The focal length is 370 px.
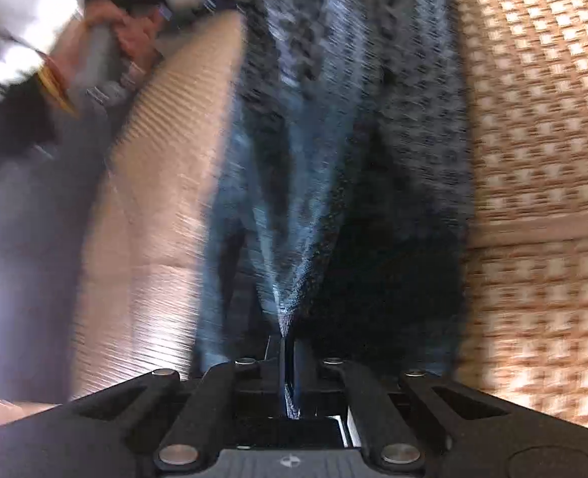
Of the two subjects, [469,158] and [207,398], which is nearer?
[207,398]

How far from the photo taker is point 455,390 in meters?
0.08

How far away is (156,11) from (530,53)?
307 mm

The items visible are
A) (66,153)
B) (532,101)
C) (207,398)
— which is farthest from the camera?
(66,153)

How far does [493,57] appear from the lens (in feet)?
0.77

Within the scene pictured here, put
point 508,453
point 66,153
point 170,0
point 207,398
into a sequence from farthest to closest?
point 66,153 > point 170,0 > point 207,398 > point 508,453

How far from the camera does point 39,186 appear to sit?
58.3 cm

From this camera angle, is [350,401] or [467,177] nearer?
[350,401]

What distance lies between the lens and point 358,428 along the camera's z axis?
0.06 metres

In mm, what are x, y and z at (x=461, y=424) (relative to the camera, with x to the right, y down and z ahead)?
(33, 35, 60)

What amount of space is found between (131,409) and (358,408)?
0.155ft

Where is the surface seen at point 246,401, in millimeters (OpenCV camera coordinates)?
(-12, 40, 87)

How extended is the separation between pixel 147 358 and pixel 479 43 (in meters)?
0.45

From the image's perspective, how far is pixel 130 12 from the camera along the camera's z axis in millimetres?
257

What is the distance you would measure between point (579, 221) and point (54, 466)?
253 mm

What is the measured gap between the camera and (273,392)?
0.09 metres

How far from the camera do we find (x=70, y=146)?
0.63m

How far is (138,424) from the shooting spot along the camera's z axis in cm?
6.2

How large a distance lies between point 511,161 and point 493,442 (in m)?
0.21

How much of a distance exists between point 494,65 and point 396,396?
26.0 cm

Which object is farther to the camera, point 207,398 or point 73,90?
point 73,90

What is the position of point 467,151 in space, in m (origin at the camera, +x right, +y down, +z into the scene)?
(0.116, -0.060, 0.230)

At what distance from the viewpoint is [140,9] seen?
262 millimetres
